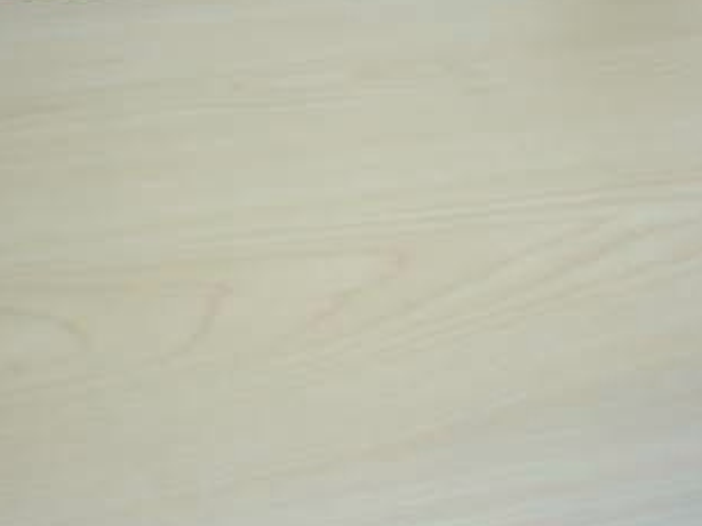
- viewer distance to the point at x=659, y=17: 63.9 cm
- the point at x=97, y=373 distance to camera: 34.7 cm
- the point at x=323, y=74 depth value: 56.5 cm
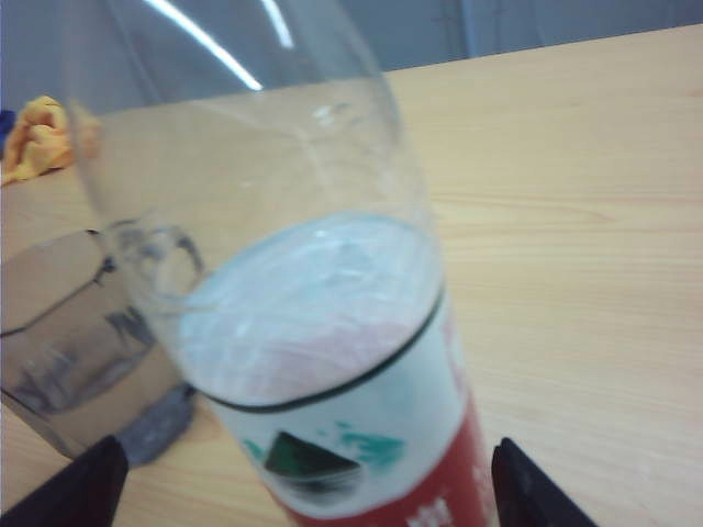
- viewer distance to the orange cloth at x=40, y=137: 77.1 cm
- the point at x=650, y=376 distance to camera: 21.6 cm
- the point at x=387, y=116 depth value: 54.6 cm
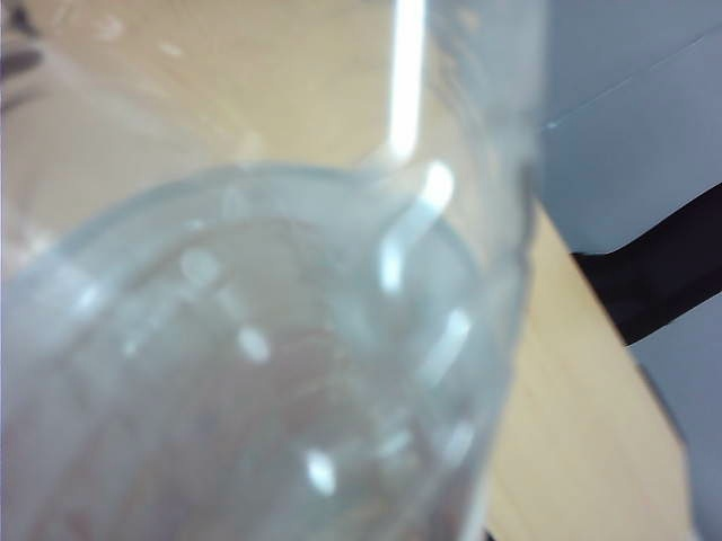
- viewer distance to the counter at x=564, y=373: 45.8 cm
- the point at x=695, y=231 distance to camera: 121.1 cm
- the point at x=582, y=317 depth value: 55.9 cm
